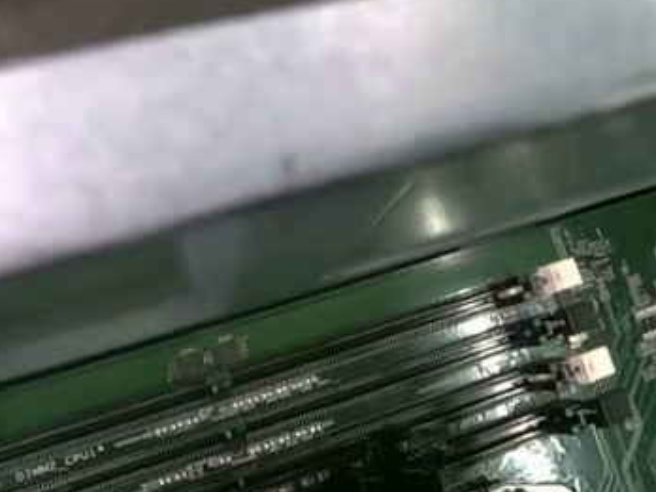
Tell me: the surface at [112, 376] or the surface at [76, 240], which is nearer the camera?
the surface at [76, 240]
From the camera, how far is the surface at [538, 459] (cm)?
17.7 cm
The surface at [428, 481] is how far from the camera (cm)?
13.0 cm
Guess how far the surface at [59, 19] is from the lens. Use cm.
2.5 cm
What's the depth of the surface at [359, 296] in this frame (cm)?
17.7 cm
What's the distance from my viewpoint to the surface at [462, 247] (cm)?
18.1 cm
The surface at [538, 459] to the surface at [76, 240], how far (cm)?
17.1 cm
